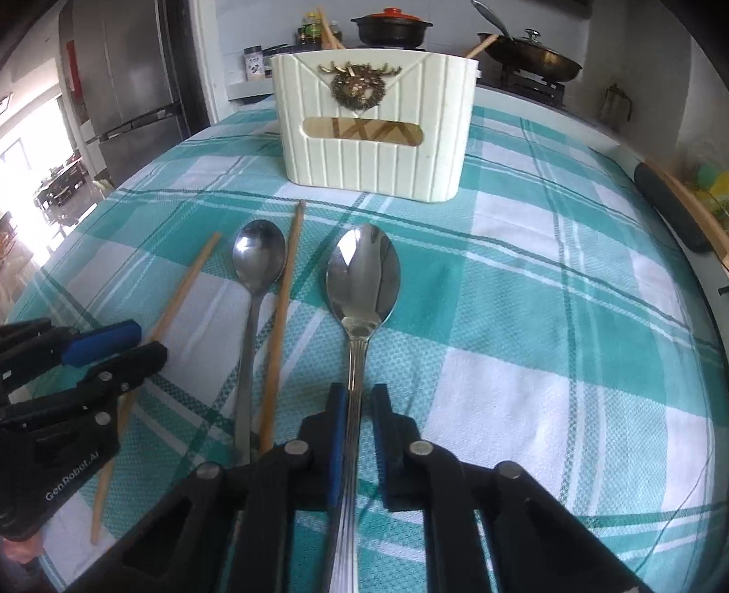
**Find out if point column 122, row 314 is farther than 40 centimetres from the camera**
No.

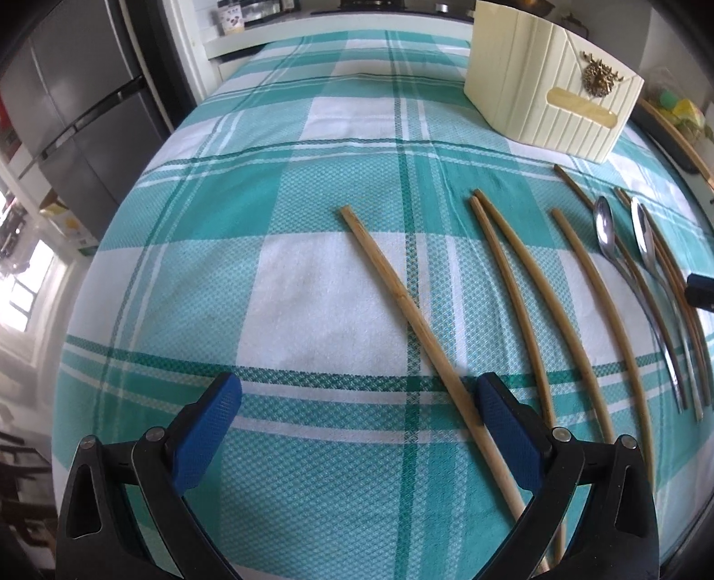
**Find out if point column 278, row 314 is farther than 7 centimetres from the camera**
Yes.

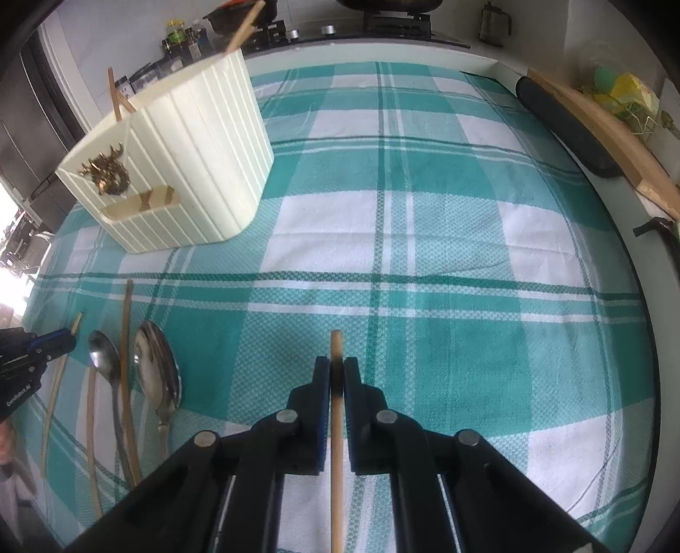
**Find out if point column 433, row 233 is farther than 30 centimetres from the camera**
No.

